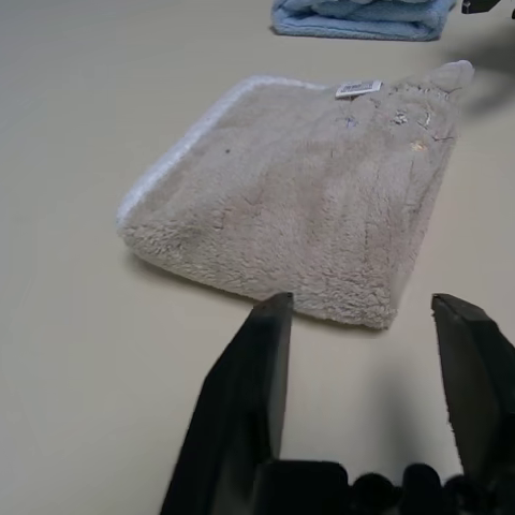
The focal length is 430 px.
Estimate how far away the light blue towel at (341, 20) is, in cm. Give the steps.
True size ≈ 16.7 cm
Edge pixels: (273, 20), (445, 20)
Size in the image = 445 - 273 = 172 px
Depth = focal length * true size / size in the image = 430 * 16.7 / 172 = 41.8 cm
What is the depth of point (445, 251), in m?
0.211
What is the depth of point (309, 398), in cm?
16.4
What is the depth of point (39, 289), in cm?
21.2
